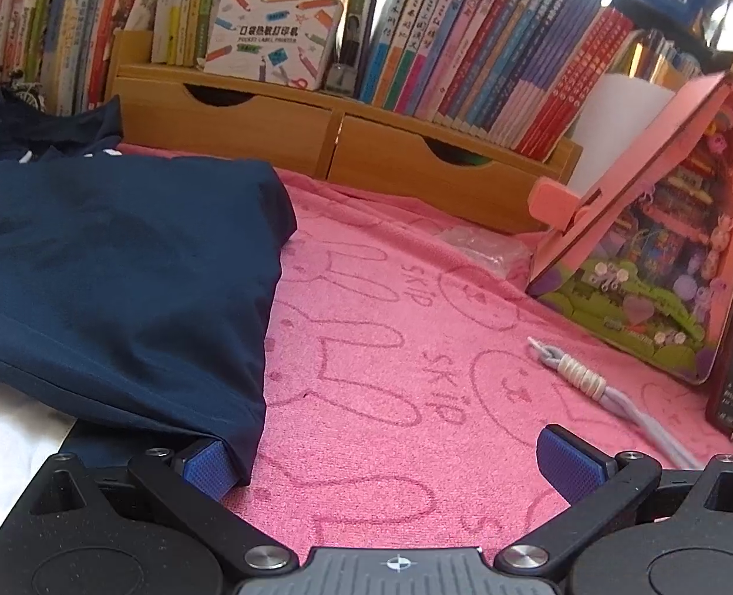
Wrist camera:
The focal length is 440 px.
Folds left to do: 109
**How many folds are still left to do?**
109 folds

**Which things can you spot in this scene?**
Books, drawers, dark blue fabric, pink cloth, bundled cord, pink decorated case, gripper

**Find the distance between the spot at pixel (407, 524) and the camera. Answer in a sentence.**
The spot at pixel (407, 524) sits about 5.5 inches away.

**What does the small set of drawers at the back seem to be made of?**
Light-coloured wood

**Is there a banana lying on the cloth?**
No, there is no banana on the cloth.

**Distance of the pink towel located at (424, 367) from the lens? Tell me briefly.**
Looks like 8.7 inches.

